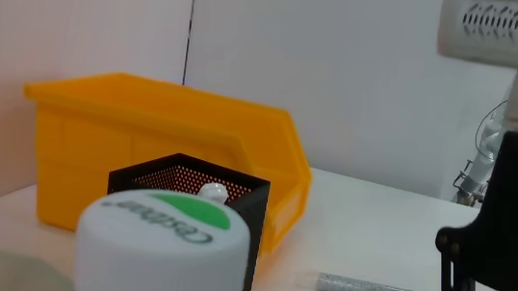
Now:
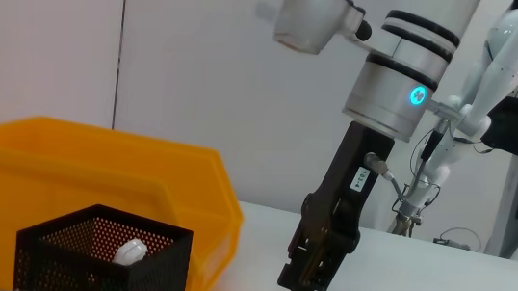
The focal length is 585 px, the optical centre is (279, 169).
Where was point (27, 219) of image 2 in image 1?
[111, 167]
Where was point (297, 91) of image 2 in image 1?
[367, 55]
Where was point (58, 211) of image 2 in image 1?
[139, 160]
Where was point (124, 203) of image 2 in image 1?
[202, 155]
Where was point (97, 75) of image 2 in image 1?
[171, 36]
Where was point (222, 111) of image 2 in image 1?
[291, 75]
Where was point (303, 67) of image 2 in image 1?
[375, 32]
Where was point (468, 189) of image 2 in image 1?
out of view
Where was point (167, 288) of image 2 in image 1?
hidden
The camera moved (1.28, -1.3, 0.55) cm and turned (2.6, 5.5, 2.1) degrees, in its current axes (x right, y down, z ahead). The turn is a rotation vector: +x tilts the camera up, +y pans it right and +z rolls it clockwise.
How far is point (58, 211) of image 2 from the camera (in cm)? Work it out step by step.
In image 1: (139, 160)
Lens distortion: small
Corrected for the turn = (139, 160) rotated by (-2.6, -5.5, -2.1) degrees = (78, 193)
Parallax in x = 78 - 58 = 20 px
Pixels from centre = 78 - 279 = -201 px
Depth = (focal length * move right - pixels from centre * move ahead) / parallax = (585 * 1.28 - (-201) * 0.55) / 20 = (748.8 - (-110.55)) / 20 = 859.35 / 20 = 43.0 cm
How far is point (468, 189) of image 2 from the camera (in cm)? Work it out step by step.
In image 1: out of view, so can't triangulate
Estimated depth ~ 215.6 cm
